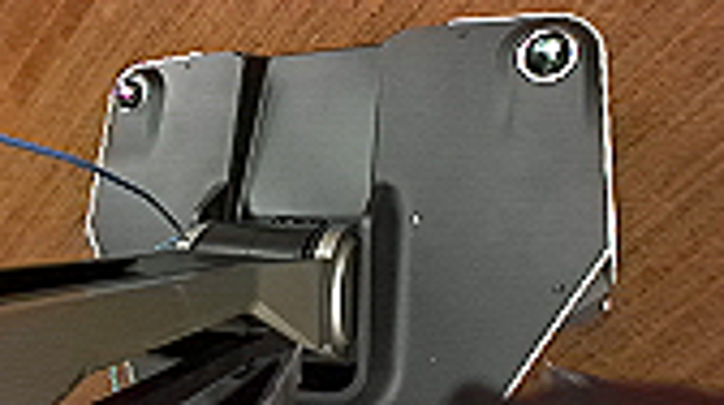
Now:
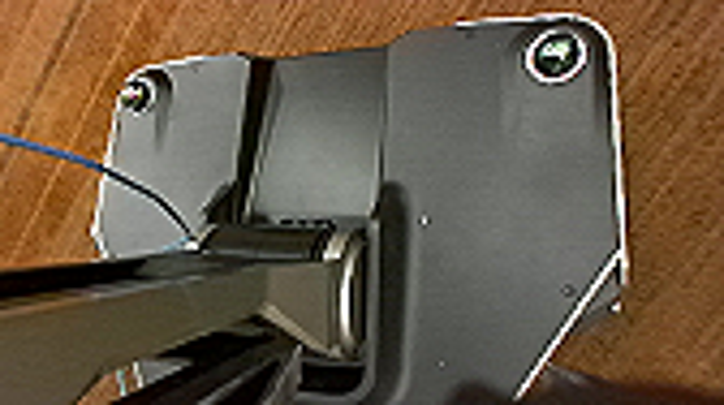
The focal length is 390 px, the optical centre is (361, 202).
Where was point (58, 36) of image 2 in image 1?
out of view
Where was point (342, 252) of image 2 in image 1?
moved
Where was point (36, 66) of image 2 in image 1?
out of view
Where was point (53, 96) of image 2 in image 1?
out of view
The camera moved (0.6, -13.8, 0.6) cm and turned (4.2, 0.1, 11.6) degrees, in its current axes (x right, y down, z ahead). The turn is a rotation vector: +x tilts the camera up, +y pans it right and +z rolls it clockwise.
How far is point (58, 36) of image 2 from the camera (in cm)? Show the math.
In image 1: out of view, so can't triangulate
Estimated depth ≈ 100.3 cm
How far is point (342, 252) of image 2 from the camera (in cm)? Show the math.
In image 1: it moved, so can't triangulate
Estimated depth ≈ 33.6 cm
